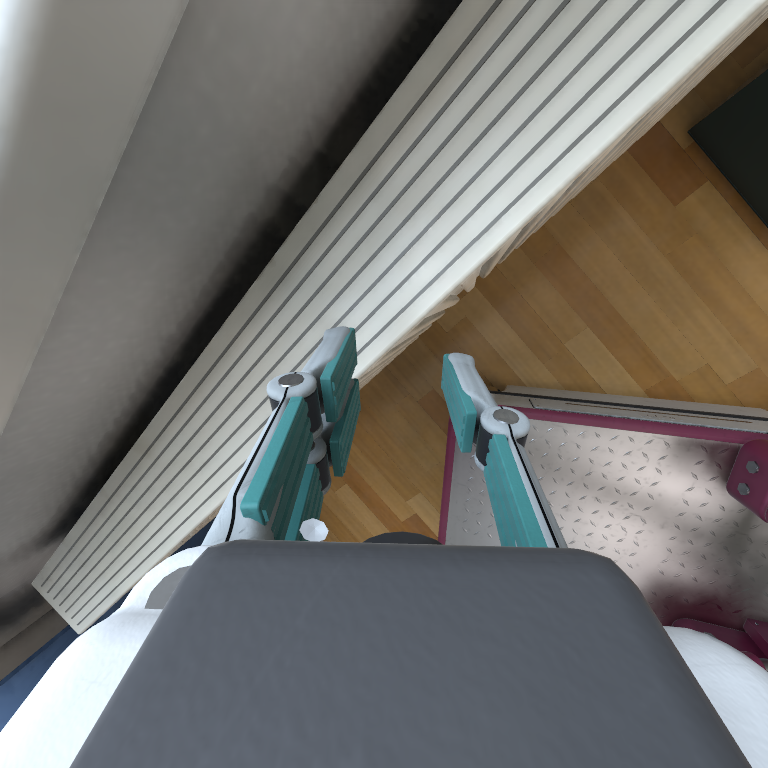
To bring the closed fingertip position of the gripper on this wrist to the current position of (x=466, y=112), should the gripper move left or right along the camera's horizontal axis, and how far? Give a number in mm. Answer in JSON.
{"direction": "right", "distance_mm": 34}

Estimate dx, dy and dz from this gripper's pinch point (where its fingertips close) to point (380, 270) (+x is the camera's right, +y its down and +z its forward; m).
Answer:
(-0.009, -0.070, 0.052)

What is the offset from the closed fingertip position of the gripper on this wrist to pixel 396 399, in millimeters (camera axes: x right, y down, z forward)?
(32, 45, 814)

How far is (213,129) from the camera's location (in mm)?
147

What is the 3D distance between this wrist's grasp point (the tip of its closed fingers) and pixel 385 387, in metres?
0.813

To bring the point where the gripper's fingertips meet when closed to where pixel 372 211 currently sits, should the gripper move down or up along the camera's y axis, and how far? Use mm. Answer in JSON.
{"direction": "up", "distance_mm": 102}

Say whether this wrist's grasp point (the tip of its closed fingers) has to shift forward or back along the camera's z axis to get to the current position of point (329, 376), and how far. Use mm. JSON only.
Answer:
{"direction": "back", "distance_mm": 35}

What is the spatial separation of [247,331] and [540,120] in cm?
20.7

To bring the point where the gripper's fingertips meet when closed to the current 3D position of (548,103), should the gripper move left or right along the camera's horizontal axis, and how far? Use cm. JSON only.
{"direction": "right", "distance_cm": 7.0}

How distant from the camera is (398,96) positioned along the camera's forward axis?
0.159 metres

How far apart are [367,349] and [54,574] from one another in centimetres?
52.3

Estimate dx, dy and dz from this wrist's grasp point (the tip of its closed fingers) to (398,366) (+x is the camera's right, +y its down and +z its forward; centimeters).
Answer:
(3.6, -5.5, 78.5)

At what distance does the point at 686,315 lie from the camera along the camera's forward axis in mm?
702

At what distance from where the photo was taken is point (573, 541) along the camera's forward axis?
664 millimetres

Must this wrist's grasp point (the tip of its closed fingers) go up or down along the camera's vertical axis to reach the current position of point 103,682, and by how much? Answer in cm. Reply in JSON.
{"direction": "down", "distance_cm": 2.8}

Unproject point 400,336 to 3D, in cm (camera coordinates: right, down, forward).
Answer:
(1.0, -3.0, 19.2)

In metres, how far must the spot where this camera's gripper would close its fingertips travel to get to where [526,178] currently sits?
0.125

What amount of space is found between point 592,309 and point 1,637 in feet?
5.444

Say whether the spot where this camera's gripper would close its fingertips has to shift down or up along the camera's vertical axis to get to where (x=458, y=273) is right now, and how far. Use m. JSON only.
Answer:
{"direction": "up", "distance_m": 0.065}

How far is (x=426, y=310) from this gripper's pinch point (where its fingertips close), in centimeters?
7.1
